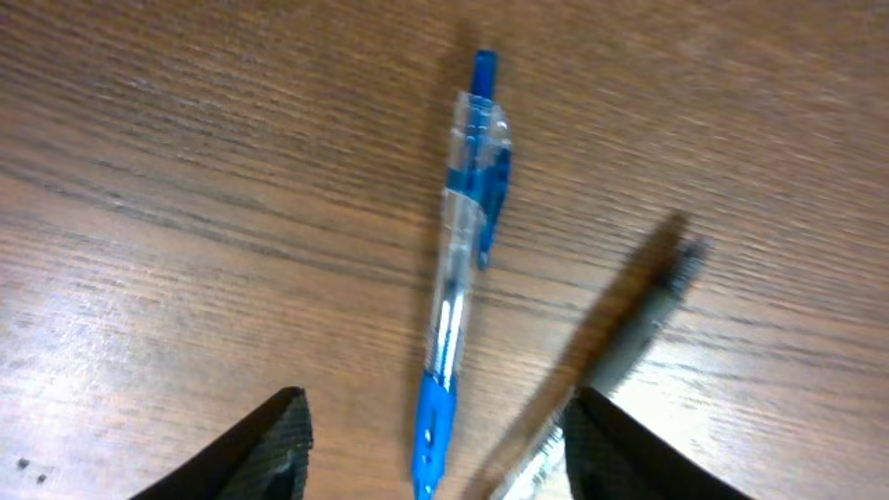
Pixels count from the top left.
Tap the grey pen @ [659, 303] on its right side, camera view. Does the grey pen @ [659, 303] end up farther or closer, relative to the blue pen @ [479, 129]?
Closer.
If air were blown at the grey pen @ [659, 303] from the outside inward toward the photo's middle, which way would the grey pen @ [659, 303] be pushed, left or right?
Left.
